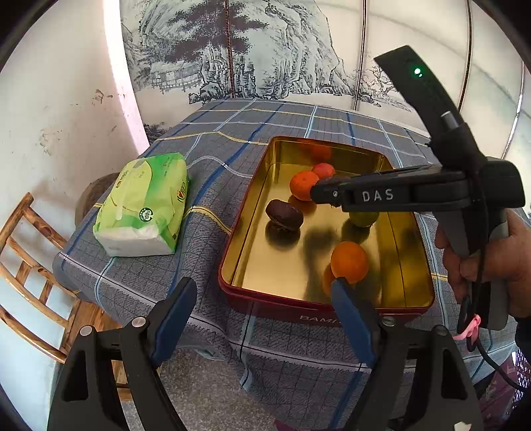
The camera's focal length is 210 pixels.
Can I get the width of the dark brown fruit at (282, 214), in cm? 2.5
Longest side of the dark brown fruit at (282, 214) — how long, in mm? 40
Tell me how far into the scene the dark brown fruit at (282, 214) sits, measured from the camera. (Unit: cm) 20.1
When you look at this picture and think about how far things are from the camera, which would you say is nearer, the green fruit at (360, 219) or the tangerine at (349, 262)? tangerine
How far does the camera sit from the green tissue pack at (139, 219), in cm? 18.3
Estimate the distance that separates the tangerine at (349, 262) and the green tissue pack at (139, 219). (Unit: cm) 20.7
